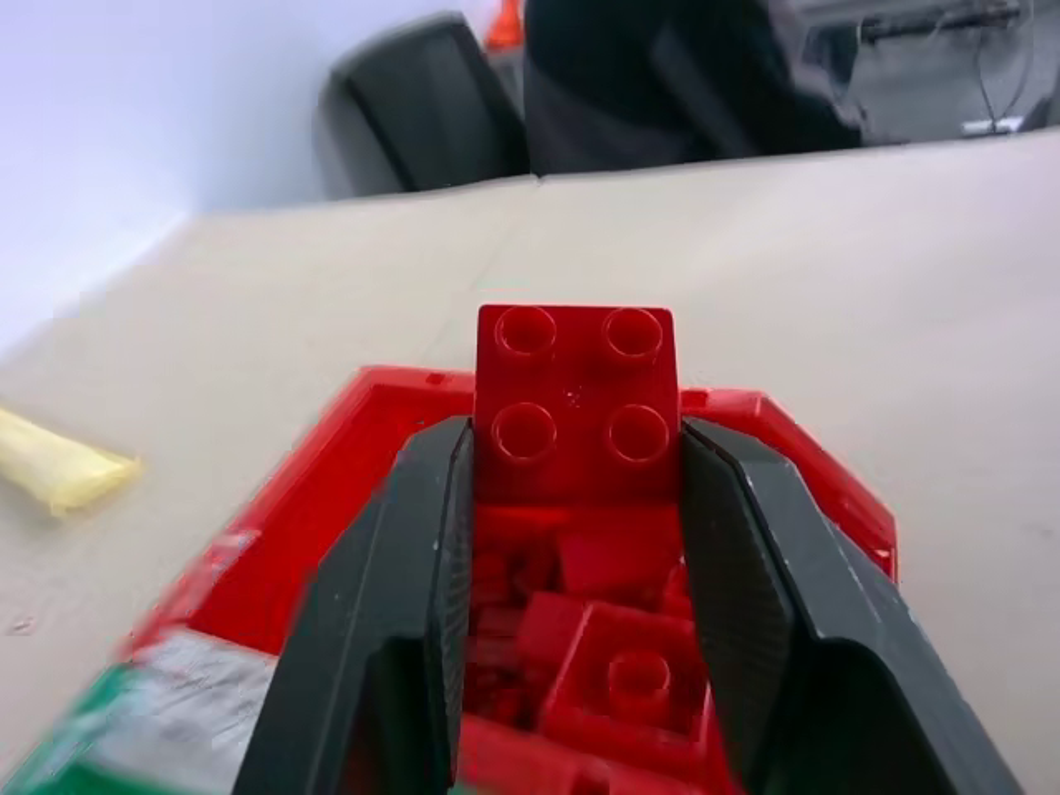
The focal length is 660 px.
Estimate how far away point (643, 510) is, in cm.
9.4
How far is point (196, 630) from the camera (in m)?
0.187
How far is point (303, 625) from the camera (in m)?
0.062
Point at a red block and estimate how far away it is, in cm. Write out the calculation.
Pixel: (575, 388)
Edges: (476, 404), (678, 404)
Size in the image = 678 − 476 = 202 px
Real size ≈ 3.1 cm
Distance = focal length × real size / size in the image = 660 × 3.1 / 202 = 10.1 cm
